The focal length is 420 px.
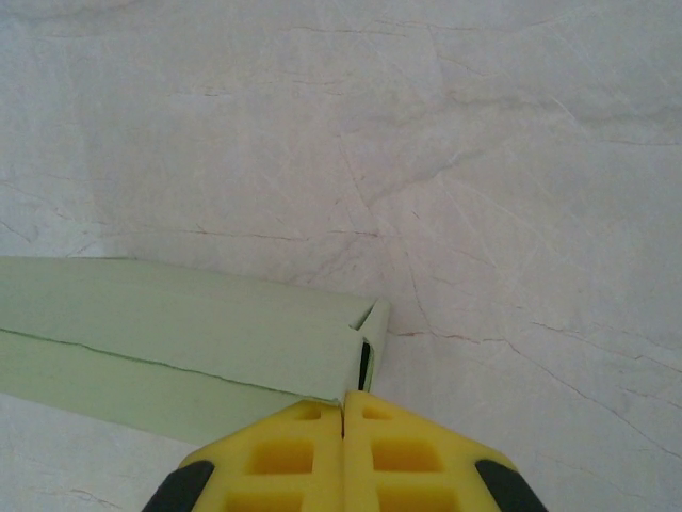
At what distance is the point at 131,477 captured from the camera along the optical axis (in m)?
0.230

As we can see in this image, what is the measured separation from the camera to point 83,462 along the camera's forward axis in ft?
0.773

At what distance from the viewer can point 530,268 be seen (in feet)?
0.677

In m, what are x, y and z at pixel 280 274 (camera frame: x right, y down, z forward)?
(-0.030, 0.009, 0.227)

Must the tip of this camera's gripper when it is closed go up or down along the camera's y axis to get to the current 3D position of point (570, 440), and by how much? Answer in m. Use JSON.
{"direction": "down", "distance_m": 0.052}

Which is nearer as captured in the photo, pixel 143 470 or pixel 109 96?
pixel 143 470

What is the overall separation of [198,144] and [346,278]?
11.6 centimetres

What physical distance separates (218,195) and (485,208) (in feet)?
0.473

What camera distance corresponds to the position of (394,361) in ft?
0.699

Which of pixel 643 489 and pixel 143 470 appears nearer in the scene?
pixel 643 489

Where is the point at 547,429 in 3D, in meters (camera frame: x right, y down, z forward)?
(0.101, 0.082, 0.199)

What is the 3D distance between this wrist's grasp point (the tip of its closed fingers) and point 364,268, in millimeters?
131

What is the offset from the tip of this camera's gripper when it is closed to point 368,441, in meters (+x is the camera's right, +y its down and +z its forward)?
(0.004, -0.004, -0.023)

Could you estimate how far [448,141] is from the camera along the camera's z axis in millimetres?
218

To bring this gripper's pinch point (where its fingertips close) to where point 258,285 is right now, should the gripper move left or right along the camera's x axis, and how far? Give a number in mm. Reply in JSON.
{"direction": "left", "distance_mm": 42}

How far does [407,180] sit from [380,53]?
0.238ft

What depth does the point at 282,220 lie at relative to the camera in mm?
229

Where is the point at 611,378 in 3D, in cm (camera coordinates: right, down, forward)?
(13.0, 5.7, 19.7)

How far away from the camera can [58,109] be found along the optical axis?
25.8 centimetres

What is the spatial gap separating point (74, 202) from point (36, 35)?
0.114 meters

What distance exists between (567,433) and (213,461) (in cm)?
19.3

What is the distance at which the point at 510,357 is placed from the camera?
204mm

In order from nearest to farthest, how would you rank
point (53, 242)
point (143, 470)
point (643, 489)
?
point (643, 489), point (143, 470), point (53, 242)

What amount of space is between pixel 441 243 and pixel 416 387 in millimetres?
74

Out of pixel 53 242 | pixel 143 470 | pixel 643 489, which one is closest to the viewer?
pixel 643 489

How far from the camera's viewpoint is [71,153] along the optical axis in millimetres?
254

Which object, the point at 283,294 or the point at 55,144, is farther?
the point at 55,144
